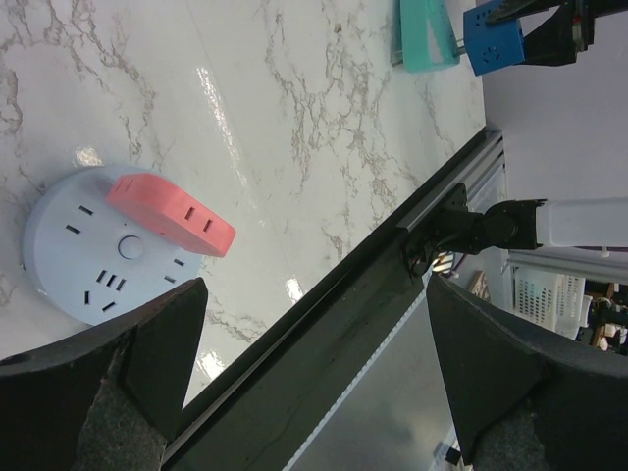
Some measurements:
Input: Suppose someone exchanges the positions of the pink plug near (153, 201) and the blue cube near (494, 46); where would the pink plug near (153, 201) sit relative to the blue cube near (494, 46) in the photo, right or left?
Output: right
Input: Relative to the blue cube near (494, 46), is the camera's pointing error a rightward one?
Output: no
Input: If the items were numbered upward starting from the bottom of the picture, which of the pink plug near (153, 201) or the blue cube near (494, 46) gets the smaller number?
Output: the pink plug
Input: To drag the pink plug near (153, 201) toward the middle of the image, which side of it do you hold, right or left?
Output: right
